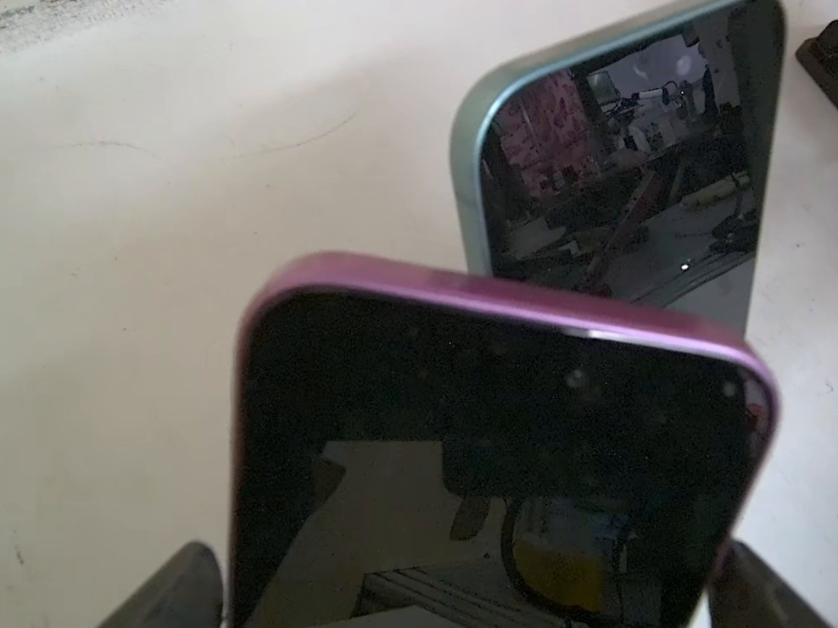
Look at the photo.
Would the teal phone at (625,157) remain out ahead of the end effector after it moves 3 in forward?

No.

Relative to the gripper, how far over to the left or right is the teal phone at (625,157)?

Right 1.0 in.

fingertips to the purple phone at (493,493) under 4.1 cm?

Yes.

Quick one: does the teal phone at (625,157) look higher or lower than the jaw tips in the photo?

Higher.

